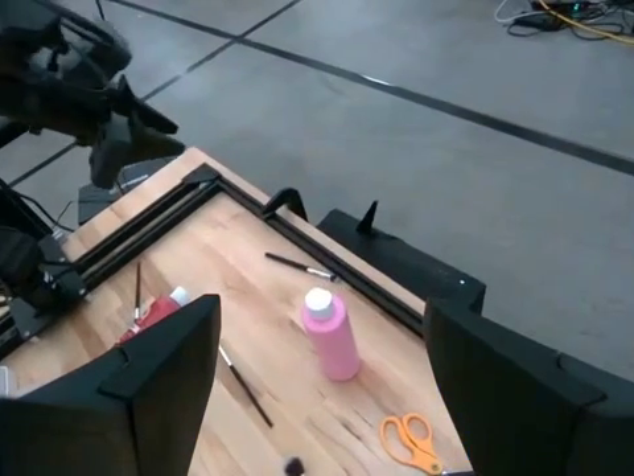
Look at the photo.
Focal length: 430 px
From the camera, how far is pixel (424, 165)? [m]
2.052m
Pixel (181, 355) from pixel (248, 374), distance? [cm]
53.6cm
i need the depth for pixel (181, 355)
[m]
0.075m
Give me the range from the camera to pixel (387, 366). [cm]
55.4cm
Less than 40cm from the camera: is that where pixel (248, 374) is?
nope
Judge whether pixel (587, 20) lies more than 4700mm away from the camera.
nope
